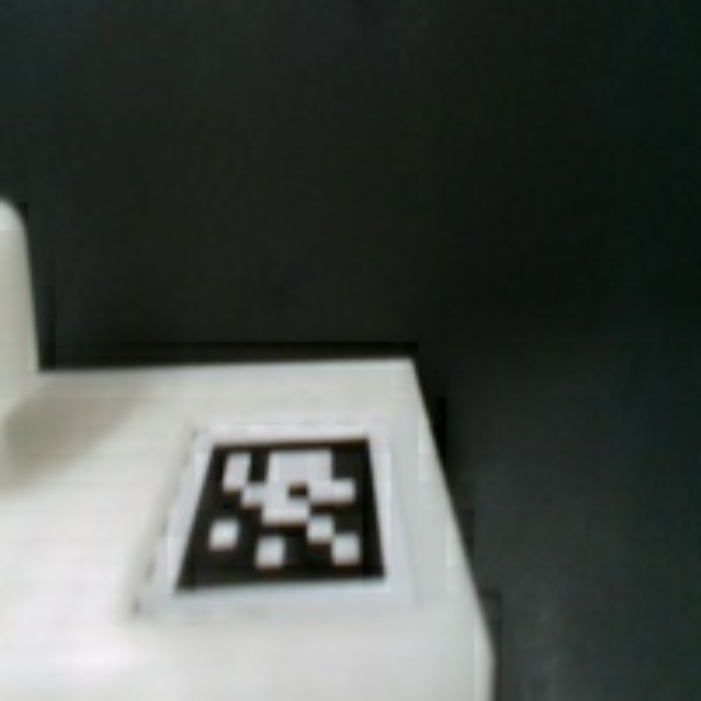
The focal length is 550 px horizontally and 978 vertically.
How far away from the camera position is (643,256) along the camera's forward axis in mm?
86

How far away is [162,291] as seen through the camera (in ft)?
0.281

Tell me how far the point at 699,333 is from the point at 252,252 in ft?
0.233

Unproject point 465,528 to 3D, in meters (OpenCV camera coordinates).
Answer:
(0.019, 0.017, 0.094)

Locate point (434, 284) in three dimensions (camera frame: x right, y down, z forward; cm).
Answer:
(1.3, -0.6, 8.6)

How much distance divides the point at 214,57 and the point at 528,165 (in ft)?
0.156

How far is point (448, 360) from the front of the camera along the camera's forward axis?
8.9 cm

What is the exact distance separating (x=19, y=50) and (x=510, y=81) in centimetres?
7.2

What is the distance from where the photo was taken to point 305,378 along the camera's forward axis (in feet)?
0.267

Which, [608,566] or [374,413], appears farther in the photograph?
[608,566]

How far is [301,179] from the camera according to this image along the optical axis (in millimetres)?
83

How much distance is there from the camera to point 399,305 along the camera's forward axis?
87 mm

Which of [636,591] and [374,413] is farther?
[636,591]

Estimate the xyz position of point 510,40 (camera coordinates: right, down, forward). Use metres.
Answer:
(0.023, -0.025, 0.081)

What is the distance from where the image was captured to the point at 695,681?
0.100m

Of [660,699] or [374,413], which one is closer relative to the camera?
[374,413]

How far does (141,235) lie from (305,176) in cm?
2.6

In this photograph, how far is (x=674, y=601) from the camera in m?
0.097

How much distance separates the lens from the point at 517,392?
0.090 m
